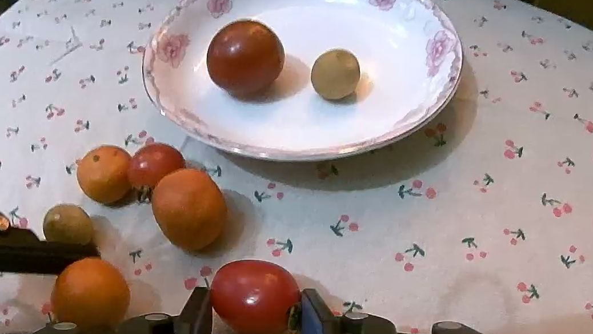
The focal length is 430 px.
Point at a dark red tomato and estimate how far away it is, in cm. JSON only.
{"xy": [246, 58], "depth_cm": 21.5}
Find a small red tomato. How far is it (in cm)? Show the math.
Location: (156, 165)
Endpoints: (129, 180), (176, 148)
Span in pixels = sqrt((176 - 129)**2 + (180 - 148)**2) = 57 px
Real span ~ 2.8 cm
Depth = focal length * real span / span in pixels = 430 * 2.8 / 57 = 21.1 cm
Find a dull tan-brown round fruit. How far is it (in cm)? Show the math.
Location: (335, 75)
Endpoints: (335, 48), (335, 102)
Span in pixels = 102 - 48 = 54 px
Real span ~ 2.9 cm
Depth = focal length * real span / span in pixels = 430 * 2.9 / 54 = 23.1 cm
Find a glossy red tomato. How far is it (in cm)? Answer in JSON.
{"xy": [255, 297], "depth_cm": 13.8}
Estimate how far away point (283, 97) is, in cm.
23.6
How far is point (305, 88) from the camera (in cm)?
23.8
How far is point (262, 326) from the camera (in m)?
0.139
